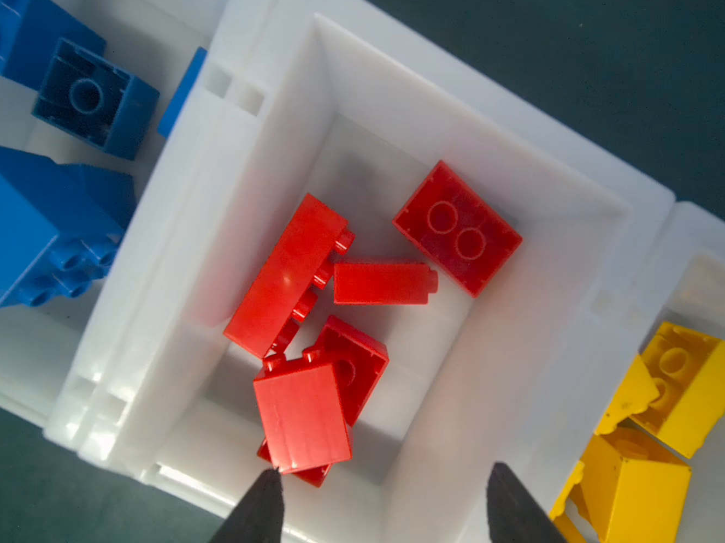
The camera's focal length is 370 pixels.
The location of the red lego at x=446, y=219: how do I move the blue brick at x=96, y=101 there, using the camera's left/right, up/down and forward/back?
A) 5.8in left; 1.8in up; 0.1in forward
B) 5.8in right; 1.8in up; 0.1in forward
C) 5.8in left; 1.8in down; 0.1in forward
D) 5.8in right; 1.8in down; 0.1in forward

D) 5.8in right; 1.8in down; 0.1in forward

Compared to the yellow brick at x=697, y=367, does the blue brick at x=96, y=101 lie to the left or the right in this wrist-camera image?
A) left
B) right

A) left

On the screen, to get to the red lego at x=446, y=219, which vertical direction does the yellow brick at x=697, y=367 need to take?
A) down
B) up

B) up

